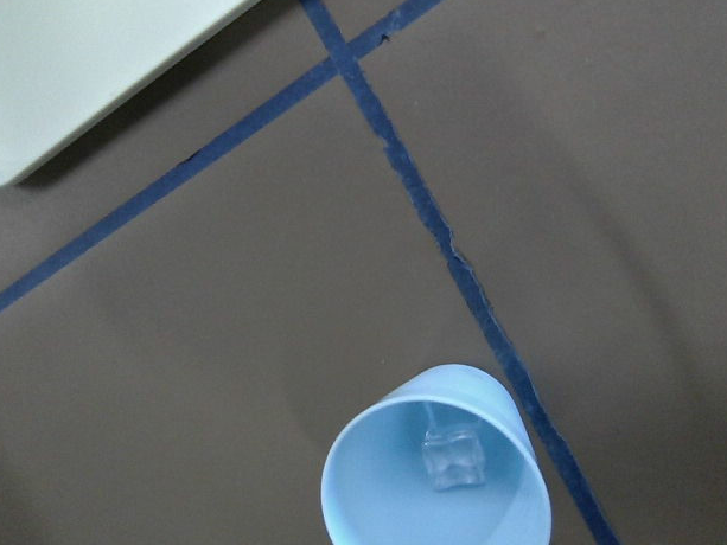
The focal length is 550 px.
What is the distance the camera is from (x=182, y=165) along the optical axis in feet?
0.942

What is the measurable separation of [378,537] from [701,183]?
19.0 cm

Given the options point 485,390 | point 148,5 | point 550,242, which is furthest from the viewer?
point 148,5

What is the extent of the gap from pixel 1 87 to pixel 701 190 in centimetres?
36.6

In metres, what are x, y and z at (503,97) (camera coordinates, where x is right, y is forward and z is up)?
(0.062, 0.241, 0.077)

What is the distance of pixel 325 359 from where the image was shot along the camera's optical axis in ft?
0.903

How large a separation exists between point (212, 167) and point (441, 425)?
0.171 metres

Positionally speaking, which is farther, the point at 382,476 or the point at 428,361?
the point at 428,361

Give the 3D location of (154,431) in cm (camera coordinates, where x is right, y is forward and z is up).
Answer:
(-11.7, 30.7, -8.9)

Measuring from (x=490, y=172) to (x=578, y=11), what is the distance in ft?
0.246

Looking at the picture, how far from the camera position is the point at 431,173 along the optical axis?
0.252 m

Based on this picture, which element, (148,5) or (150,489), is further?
(150,489)

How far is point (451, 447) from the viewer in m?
0.250

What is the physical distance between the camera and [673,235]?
22.8 cm

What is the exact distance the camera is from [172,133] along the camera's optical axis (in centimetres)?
28.7

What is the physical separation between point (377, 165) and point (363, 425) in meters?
0.124

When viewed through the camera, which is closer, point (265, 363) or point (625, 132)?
point (625, 132)

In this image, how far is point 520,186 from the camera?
9.54 inches

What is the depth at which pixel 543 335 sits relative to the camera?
24.5 centimetres

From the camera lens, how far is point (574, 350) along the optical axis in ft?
0.795

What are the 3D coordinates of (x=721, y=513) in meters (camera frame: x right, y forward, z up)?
(0.152, 0.232, -0.103)

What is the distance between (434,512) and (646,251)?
5.56 inches

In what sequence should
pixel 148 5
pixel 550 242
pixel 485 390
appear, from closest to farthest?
pixel 485 390, pixel 550 242, pixel 148 5
